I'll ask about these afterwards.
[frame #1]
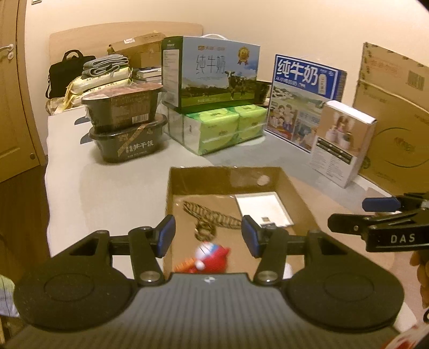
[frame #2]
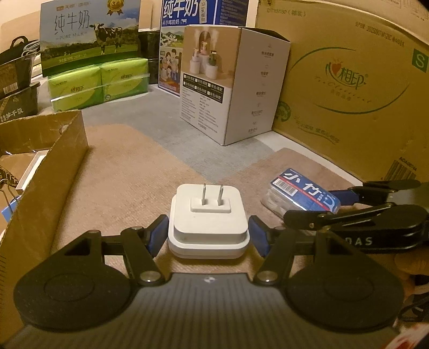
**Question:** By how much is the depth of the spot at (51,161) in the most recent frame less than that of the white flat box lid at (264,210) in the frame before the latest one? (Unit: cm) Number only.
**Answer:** 19.8

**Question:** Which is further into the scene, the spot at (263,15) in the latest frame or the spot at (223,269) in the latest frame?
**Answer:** spot at (263,15) in the latest frame

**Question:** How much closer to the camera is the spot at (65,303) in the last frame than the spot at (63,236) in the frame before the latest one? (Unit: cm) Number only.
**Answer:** 22.8

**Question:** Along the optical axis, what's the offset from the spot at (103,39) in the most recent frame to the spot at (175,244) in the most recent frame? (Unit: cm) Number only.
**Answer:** -24.1

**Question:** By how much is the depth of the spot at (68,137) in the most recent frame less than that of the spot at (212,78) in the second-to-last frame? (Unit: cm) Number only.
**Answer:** 28.8

